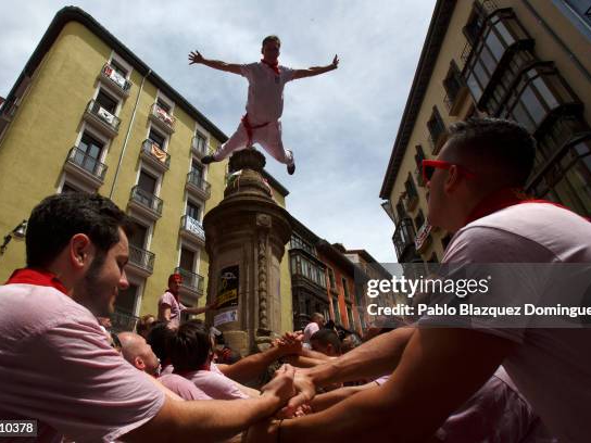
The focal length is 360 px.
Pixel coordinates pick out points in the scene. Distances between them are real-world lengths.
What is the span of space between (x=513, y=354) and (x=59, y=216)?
74.8 inches

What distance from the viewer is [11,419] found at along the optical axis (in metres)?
1.16

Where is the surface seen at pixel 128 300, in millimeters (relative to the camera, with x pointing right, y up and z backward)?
(-7937, -3750, -17289)

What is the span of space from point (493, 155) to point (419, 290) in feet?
4.88

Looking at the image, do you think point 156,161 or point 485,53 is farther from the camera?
point 156,161

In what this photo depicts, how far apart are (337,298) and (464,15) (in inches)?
975

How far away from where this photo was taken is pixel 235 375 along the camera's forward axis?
3.49 meters

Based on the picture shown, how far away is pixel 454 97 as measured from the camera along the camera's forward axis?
17.9m

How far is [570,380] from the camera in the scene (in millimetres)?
1029

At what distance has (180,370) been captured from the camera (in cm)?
281

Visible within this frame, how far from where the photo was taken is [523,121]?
40.3 feet

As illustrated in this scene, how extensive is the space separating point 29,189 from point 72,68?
24.8ft

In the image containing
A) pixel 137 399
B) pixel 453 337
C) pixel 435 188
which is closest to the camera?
pixel 453 337

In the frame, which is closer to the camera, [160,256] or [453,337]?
[453,337]

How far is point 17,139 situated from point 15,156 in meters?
0.92

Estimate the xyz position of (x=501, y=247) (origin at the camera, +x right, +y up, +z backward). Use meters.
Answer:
(0.62, -0.08, -1.10)

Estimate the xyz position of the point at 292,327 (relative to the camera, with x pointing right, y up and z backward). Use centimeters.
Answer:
(-18, -716, -2459)

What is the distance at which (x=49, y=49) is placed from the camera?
20648mm

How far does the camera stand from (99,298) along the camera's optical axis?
169 centimetres

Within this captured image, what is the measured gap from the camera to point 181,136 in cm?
2493

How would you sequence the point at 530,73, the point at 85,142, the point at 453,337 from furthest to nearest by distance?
the point at 85,142
the point at 530,73
the point at 453,337

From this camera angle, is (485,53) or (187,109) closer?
(485,53)

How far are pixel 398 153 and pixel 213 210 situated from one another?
21180 millimetres
